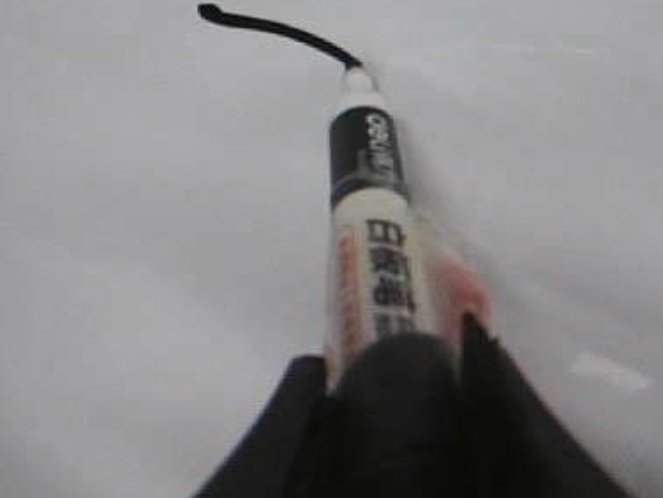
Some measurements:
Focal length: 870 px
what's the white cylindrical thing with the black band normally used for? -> writing or drawing on whiteboards
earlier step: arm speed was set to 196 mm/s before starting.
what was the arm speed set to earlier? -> 196 mm/s
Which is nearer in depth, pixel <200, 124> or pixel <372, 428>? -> pixel <372, 428>
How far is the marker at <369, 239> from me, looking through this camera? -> 14.4 centimetres
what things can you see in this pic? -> a marker, a black line, a white surface, black gripper fingers
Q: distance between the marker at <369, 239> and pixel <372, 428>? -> 5.5 centimetres
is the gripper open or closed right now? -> it's closed around the marker.
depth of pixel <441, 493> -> 8.2 centimetres
